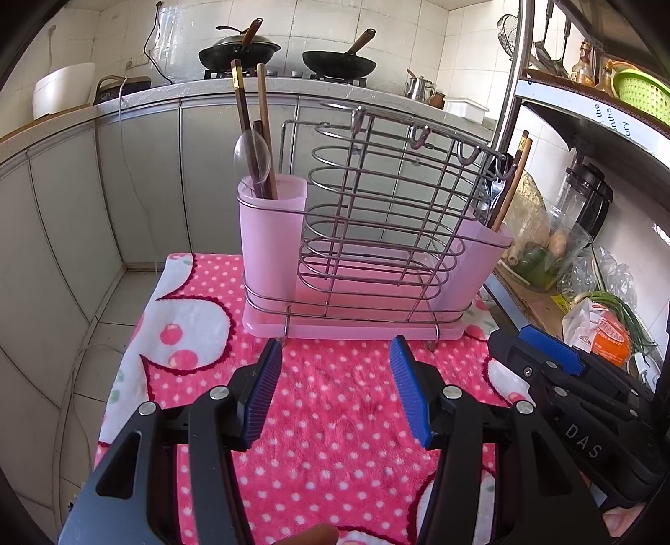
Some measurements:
The spot at column 372, row 214 lies at roughly 0.98 m from the camera.
Ranking the spot at column 379, row 319 and the spot at column 443, row 434 by depth, the farther comes out as the spot at column 379, row 319.
The z-distance from the camera to the spot at column 203, row 421 is 0.06 m.
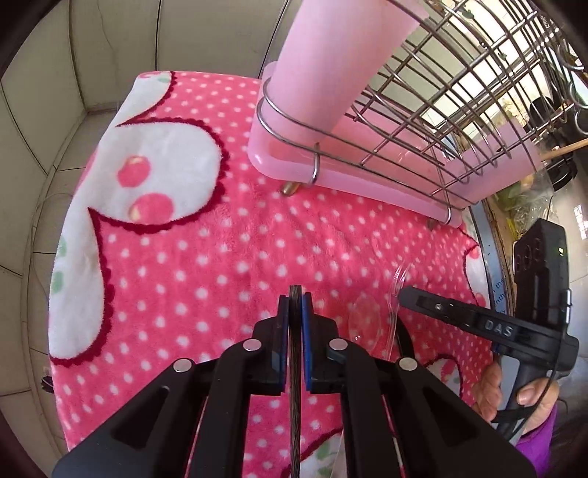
The spot at column 393, row 207 lies at roughly 0.23 m from the camera.
Ranking the spot at column 452, row 296 and the spot at column 451, row 92 by depth, the farther comes out as the spot at column 452, row 296.
The z-distance from the camera to the spot at column 178, row 111 is 0.17 m.
